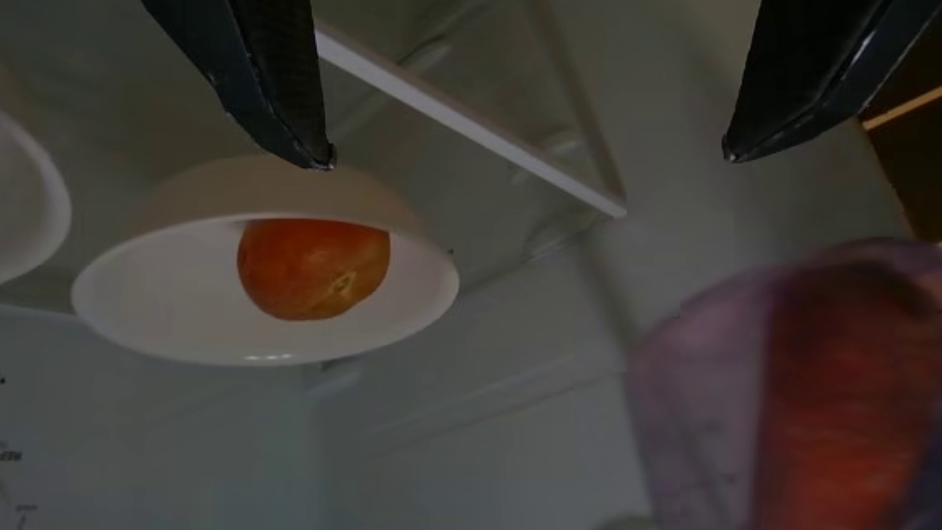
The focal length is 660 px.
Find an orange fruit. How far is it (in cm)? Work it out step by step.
Location: (312, 269)
Edge pixels: (237, 270), (387, 270)
Apparent size = 387 - 237 = 150 px
Real size ≈ 6.3 cm
Distance = focal length × real size / apparent size = 660 × 6.3 / 150 = 27.7 cm
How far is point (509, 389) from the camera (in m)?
0.412
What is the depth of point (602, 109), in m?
0.410
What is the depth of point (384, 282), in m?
0.338
